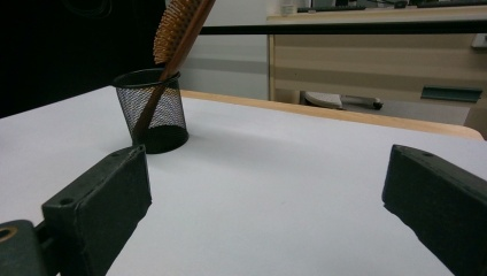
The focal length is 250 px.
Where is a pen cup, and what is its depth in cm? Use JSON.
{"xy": [164, 137], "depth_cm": 33.8}
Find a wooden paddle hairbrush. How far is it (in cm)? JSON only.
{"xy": [186, 13], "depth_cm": 28.5}
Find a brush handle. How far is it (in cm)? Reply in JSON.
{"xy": [193, 30], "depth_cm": 29.0}
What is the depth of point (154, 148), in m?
0.341
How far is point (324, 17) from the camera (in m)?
1.253
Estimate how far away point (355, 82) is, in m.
1.355
